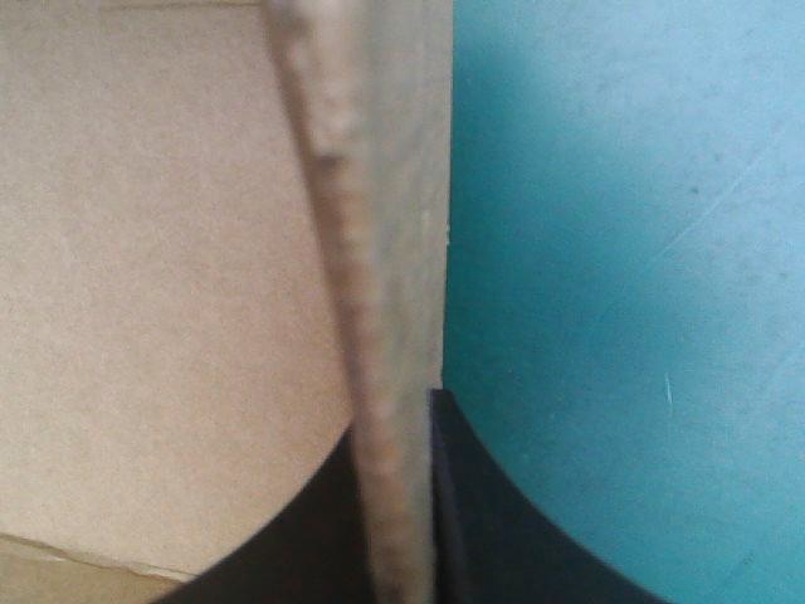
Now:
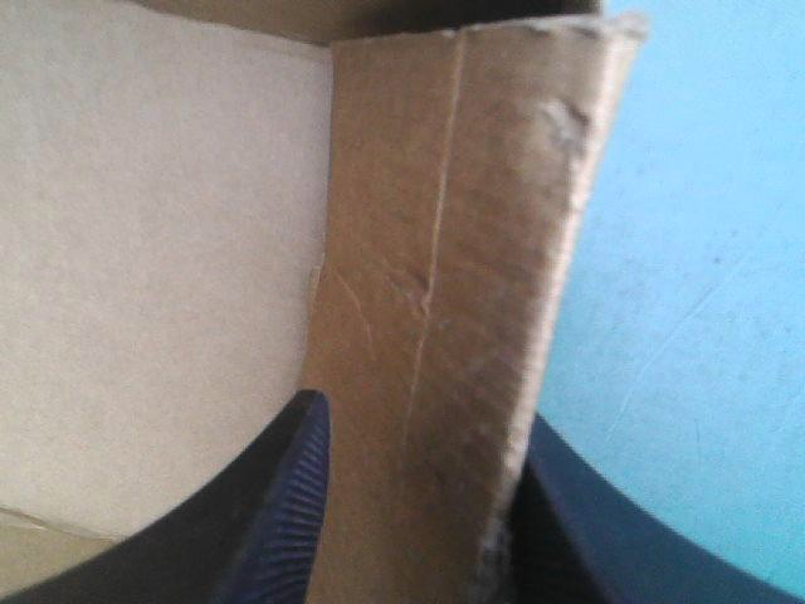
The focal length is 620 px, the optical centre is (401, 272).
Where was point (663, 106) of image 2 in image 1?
[614, 25]
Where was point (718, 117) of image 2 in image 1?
[677, 35]
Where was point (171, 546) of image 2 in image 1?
on the gripper
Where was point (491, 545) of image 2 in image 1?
moved
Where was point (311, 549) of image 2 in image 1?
on the gripper
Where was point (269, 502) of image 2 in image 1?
on the gripper
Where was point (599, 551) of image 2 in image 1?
on the gripper
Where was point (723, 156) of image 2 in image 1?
[683, 80]
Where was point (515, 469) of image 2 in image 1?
moved
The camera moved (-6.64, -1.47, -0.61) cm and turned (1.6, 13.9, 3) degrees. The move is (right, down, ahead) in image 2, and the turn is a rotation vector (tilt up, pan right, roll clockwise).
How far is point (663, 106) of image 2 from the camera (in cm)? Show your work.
Same point in image 1: (614, 25)
Lens distortion: small
Without the rotation = (614, 25) rotated by (-1.6, -13.9, -3) degrees = (443, 50)
Parallax in x = 443 - 663 = -220 px
Pixels from centre = 443 - 401 = 42 px
Depth = (focal length * move right - pixels from centre * move ahead) / parallax = (620 * (-6.64) - 42 * (-0.61)) / (-220) = (-4116.8 - (-25.62)) / (-220) = -4091.18 / (-220) = 18.6 cm
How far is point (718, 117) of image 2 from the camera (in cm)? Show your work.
Same point in image 1: (677, 35)
Lens distortion: small
Without the rotation = (677, 35) rotated by (-1.6, -13.9, -3) degrees = (499, 61)
Parallax in x = 499 - 718 = -219 px
Pixels from centre = 499 - 401 = 98 px
Depth = (focal length * move right - pixels from centre * move ahead) / parallax = (620 * (-6.64) - 98 * (-0.61)) / (-219) = (-4116.8 - (-59.78)) / (-219) = -4057.02 / (-219) = 18.5 cm
